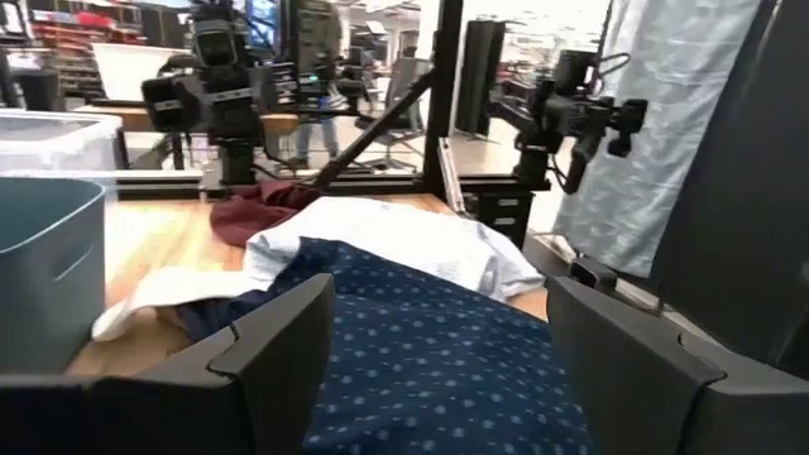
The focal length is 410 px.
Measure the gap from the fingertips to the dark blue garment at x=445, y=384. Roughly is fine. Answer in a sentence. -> From the fingertips, the distance to the dark blue garment at x=445, y=384 comes to 19 cm.
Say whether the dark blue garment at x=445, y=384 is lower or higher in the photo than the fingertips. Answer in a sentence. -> The dark blue garment at x=445, y=384 is lower in the photo.
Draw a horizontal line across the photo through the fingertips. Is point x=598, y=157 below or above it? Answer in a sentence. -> In the photo, point x=598, y=157 is above the fingertips.
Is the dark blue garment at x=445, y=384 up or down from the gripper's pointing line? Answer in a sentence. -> In the gripper's frame, the vertical direction toward the dark blue garment at x=445, y=384 is down.
